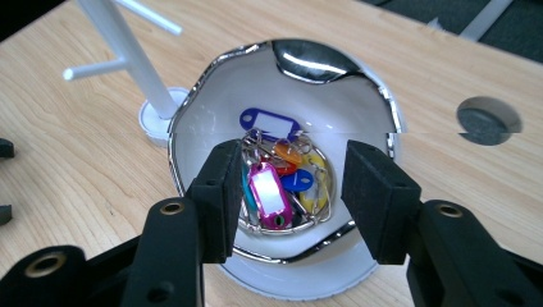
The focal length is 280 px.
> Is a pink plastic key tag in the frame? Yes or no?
Yes.
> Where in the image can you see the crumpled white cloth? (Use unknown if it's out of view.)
unknown
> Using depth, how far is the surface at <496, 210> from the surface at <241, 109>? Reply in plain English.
The straight-line distance between the surface at <496, 210> and the surface at <241, 109> is 20.4 centimetres.
